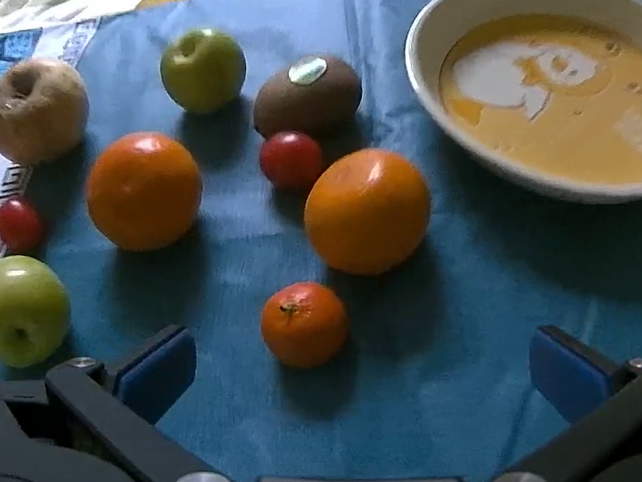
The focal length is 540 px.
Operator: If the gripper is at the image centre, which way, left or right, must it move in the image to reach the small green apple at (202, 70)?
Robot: left
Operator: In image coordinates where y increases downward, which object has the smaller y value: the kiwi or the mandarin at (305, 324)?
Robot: the kiwi
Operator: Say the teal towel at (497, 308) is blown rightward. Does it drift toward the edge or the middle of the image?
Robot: the edge
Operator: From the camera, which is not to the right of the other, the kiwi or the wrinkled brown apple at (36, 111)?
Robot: the wrinkled brown apple
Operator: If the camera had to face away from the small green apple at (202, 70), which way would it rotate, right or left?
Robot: right
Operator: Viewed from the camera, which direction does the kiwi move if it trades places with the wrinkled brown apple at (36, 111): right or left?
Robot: left
